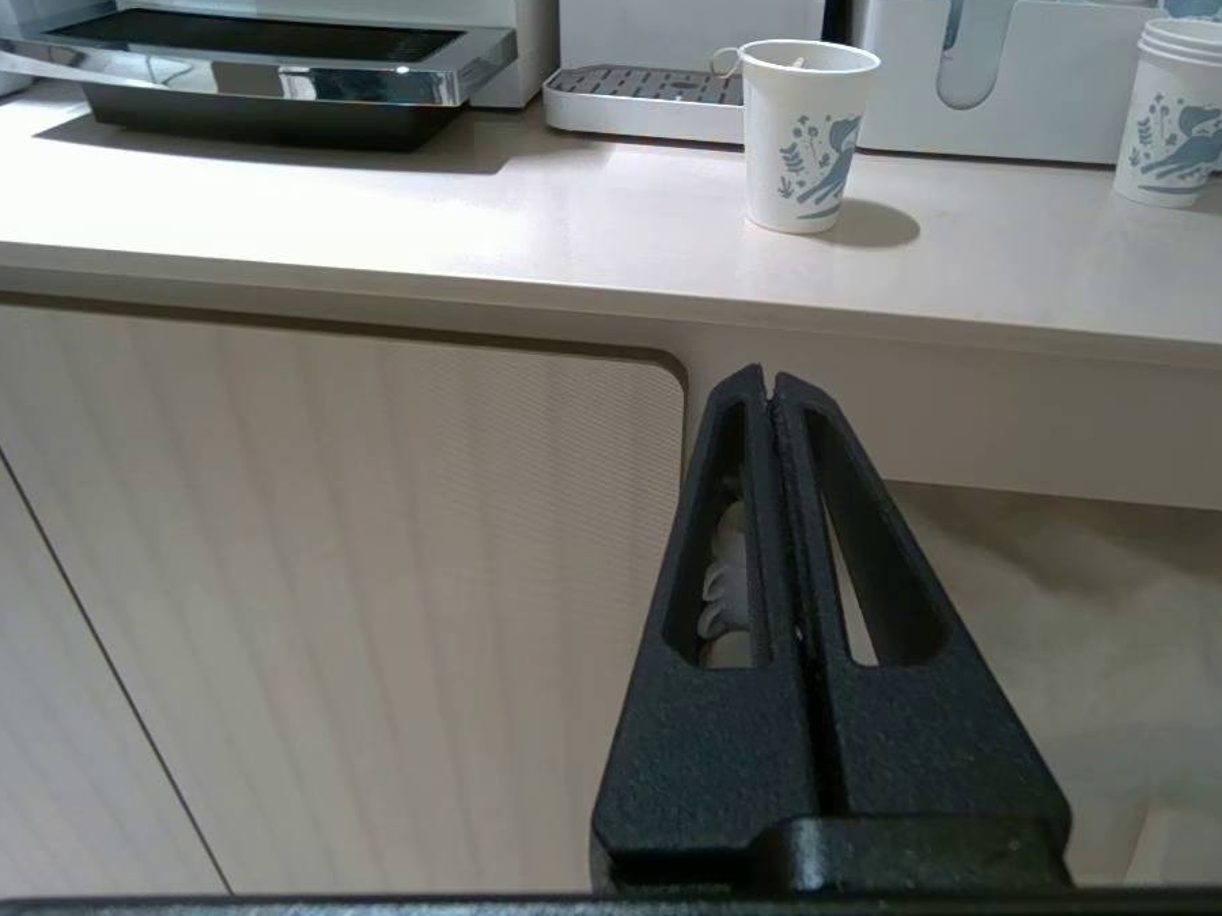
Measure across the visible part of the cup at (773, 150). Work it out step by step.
Physical size: about 10.5 cm
Opposite edges: (755, 222), (801, 41)
Apparent size = sqrt((801 - 755)^2 + (222 - 41)^2) = 187 px
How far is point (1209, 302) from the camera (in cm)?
45.8
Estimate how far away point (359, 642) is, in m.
0.598
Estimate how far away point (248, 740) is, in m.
0.679
